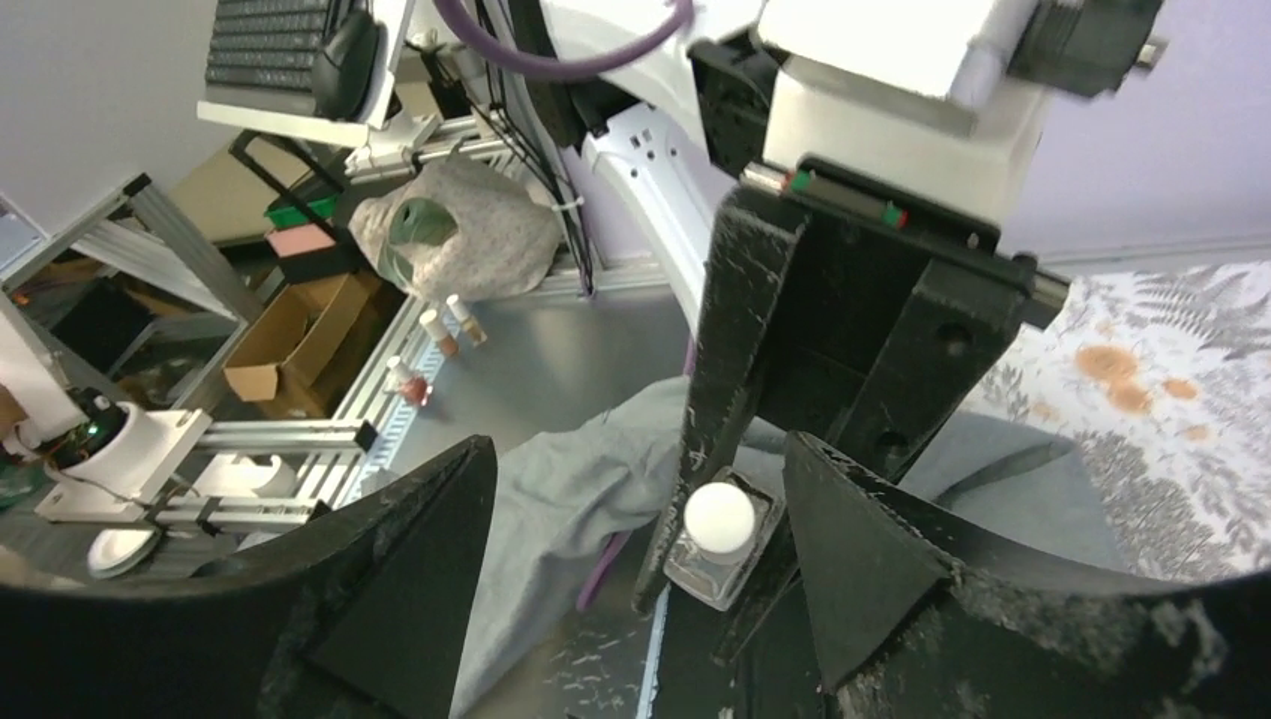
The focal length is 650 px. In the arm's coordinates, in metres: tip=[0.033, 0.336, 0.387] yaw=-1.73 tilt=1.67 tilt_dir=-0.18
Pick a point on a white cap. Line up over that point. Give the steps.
White cap: at (717, 510)
Spot straight below the gripper: (681, 541)
Error right in the image ≈ 0.015 m
Error up in the image ≈ -0.014 m, ignoring height (the point only appears above the landing spot because of the viewpoint)
Image right, in the arm's axes = (cos(yaw), sin(yaw)) = (cos(-1.73), sin(-1.73)) = (-0.159, -0.987)
Image up, in the arm's axes = (-sin(yaw), cos(yaw)) = (0.987, -0.159)
Move = error right · image right + error up · image up = 0.015 · (-0.159, -0.987) + (-0.014) · (0.987, -0.159) = (-0.016, -0.013) m
New position = tip + move = (0.033, 0.336) + (-0.016, -0.013) = (0.017, 0.323) m
Distance to move = √((-0.016)² + (-0.013)²) = 0.021 m
Lined up already (within 0.02 m)? 0.021 ≥ 0.02, so no
